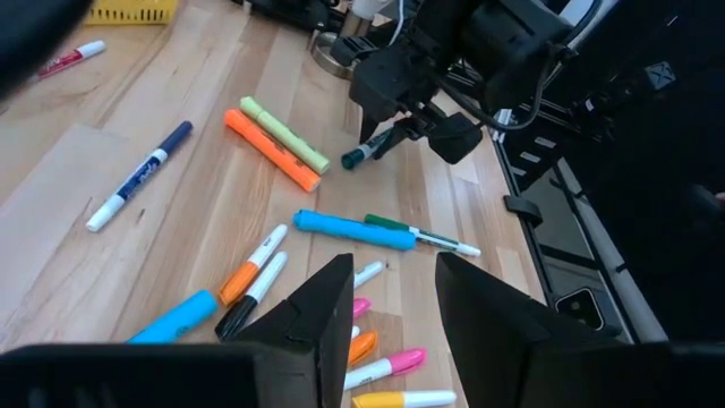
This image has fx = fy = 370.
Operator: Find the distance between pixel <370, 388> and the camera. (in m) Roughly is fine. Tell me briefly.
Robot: The distance between the lens and pixel <370, 388> is 0.28 metres.
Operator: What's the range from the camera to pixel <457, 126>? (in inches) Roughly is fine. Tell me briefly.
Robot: From the viewpoint of this photo, pixel <457, 126> is 15 inches away.
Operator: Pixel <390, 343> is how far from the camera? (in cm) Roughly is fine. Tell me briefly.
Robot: Pixel <390, 343> sits 30 centimetres from the camera.
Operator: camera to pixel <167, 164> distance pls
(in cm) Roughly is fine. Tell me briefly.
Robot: Measured from the camera, pixel <167, 164> is 32 centimetres away.
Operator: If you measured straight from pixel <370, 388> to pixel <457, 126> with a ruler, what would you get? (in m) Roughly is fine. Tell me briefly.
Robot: The actual distance between pixel <370, 388> and pixel <457, 126> is close to 0.25 metres.
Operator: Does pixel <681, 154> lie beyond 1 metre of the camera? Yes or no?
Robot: yes
